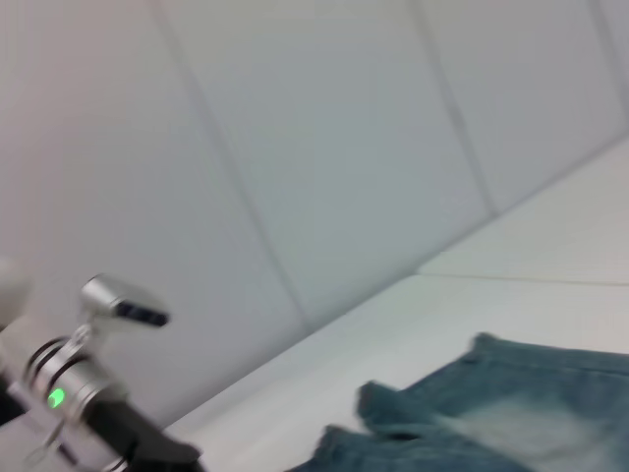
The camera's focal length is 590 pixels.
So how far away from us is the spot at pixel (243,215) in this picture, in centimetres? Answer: 91.2 cm
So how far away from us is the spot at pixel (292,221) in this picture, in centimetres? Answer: 94.1 cm
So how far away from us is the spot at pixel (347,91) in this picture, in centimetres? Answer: 96.5 cm
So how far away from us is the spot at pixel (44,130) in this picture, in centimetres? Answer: 81.0 cm
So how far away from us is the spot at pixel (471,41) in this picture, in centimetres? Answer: 103.8 cm
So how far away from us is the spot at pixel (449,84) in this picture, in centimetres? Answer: 102.7 cm
